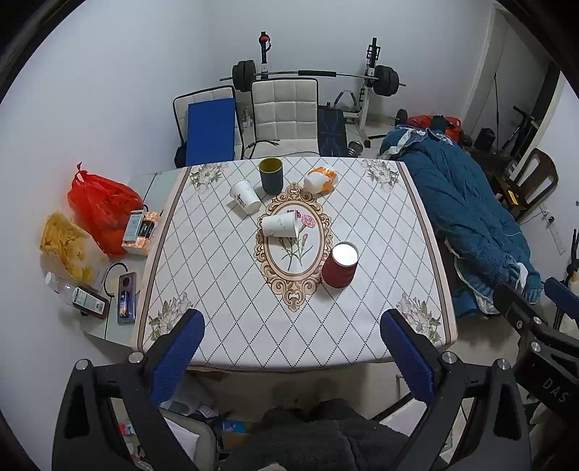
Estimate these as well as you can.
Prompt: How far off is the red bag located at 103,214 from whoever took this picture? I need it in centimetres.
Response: 51.2

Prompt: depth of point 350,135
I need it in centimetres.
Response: 207.9

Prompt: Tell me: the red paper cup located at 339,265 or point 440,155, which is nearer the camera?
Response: red paper cup located at 339,265

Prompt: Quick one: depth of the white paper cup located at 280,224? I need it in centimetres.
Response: 56.7

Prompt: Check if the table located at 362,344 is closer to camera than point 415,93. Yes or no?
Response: yes

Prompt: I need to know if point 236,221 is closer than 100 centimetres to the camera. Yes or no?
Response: yes

